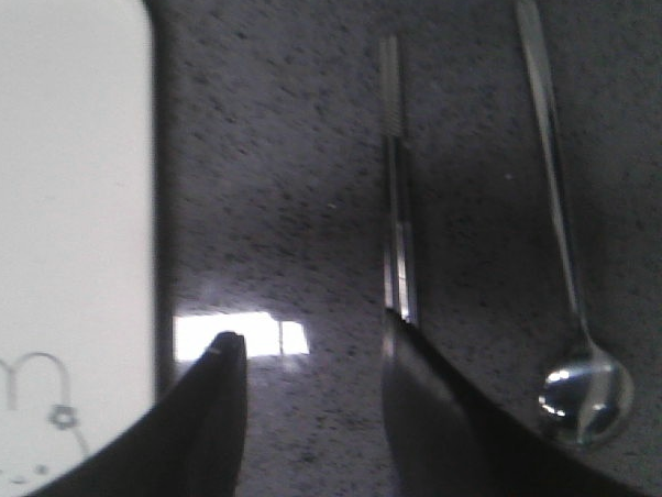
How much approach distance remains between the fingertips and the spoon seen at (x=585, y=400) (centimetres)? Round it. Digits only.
8

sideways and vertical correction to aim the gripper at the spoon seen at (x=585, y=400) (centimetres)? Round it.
right: 11 and down: 7

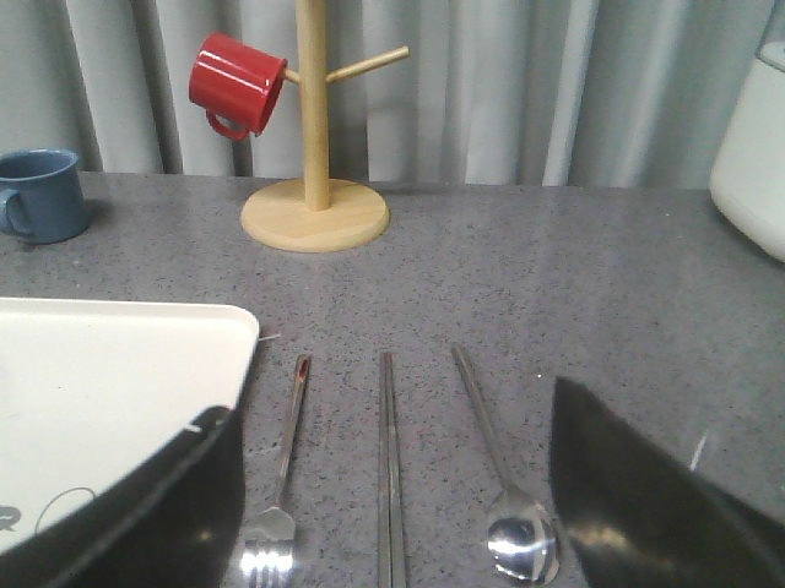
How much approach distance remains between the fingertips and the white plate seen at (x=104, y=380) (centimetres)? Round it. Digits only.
26

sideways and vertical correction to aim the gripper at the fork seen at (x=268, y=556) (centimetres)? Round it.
left: 6 and down: 16

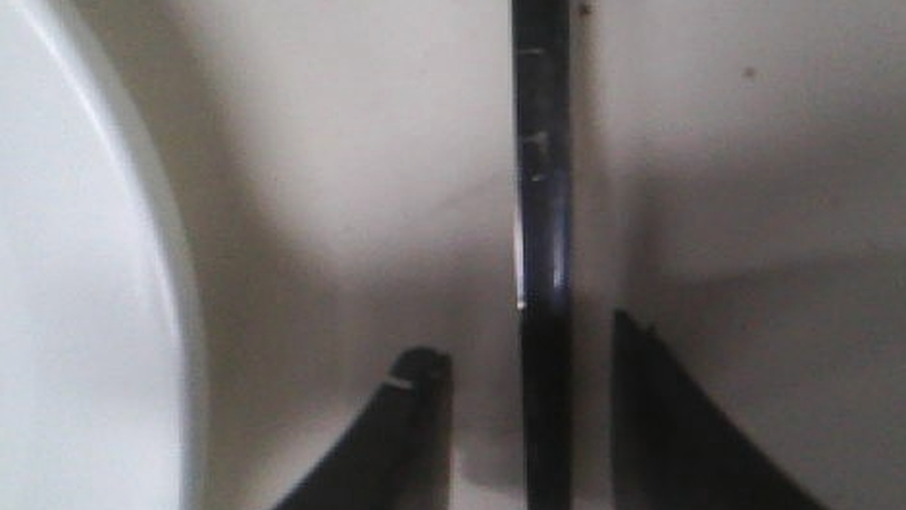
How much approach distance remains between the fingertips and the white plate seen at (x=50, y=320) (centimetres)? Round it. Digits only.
2

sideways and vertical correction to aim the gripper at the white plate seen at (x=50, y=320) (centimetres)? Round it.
left: 7 and up: 0

